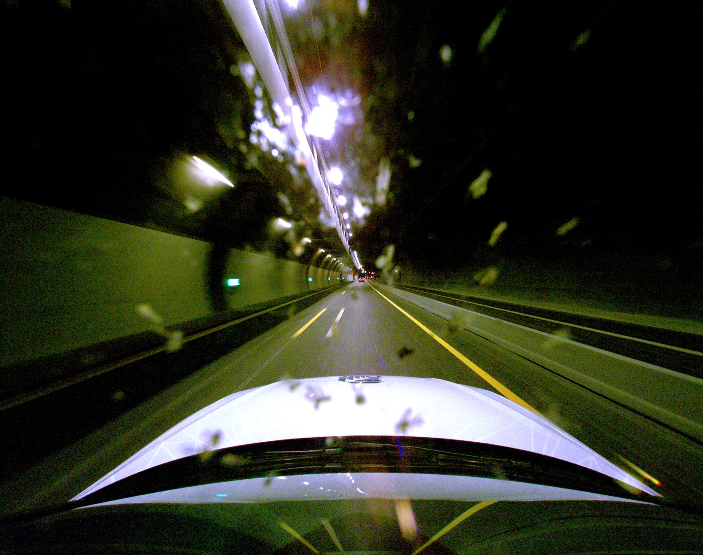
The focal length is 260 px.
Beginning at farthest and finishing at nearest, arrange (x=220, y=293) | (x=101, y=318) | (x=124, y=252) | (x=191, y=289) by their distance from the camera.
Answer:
1. (x=220, y=293)
2. (x=191, y=289)
3. (x=124, y=252)
4. (x=101, y=318)

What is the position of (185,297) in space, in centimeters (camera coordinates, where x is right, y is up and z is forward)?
(-626, -77, 962)

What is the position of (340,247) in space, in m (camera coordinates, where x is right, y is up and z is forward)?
(-1.89, 3.31, 30.84)

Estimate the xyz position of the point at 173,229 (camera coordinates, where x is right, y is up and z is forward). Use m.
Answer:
(-6.03, 1.50, 8.67)

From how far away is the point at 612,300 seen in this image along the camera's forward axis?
10.7 m

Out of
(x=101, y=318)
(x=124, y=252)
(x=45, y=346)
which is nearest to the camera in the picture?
(x=45, y=346)

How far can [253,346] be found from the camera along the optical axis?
19.6 feet

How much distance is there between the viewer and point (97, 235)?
632 centimetres

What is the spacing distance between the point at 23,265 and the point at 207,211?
5309 mm

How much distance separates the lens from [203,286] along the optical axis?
35.5ft

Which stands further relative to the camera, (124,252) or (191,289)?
(191,289)

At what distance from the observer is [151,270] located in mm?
8155

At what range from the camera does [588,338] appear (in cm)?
629

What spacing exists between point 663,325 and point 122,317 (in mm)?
15170

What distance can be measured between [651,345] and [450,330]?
409 cm

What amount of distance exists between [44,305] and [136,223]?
9.16 feet

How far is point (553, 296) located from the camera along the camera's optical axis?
13998 mm

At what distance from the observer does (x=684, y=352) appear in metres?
5.01

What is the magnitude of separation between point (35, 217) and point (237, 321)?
5.57 m

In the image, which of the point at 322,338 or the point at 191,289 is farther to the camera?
the point at 191,289

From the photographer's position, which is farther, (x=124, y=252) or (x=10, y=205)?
(x=124, y=252)

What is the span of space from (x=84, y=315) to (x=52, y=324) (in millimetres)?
654

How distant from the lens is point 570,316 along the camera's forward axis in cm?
981
